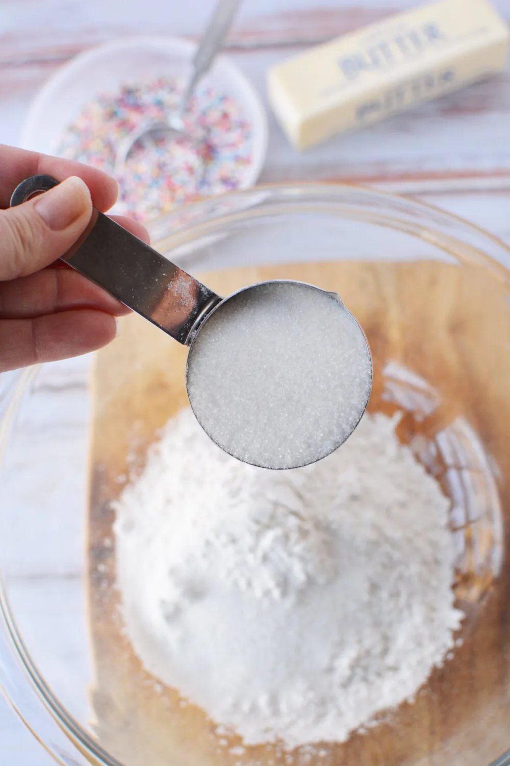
Of the stainless steel handle near column 133, row 270 and the white bowl near column 125, row 70, the more distant from the viewpoint is the white bowl.
The distance between the lens and the metal spoon near column 209, row 313 is 354mm.
The range from the camera to point column 449, row 640 is 405mm.
